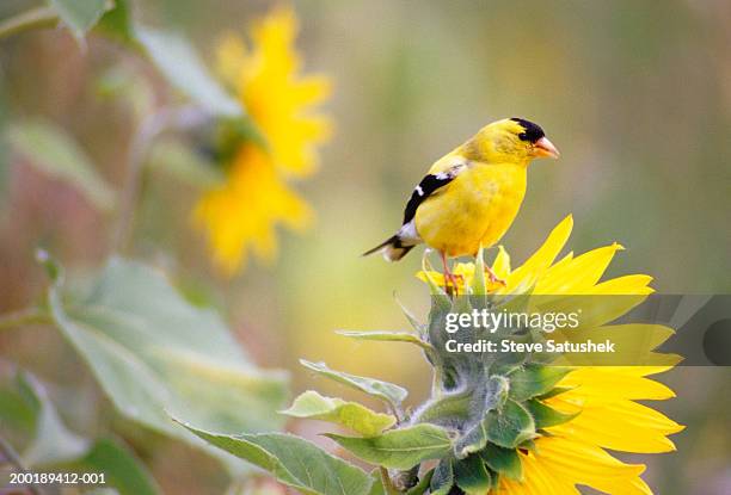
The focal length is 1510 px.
depth reading for the american goldfinch (millimetres): 735
the american goldfinch real width (millimetres): 47
the green leaf at (x=166, y=356) depth estimate (millimetres): 1035
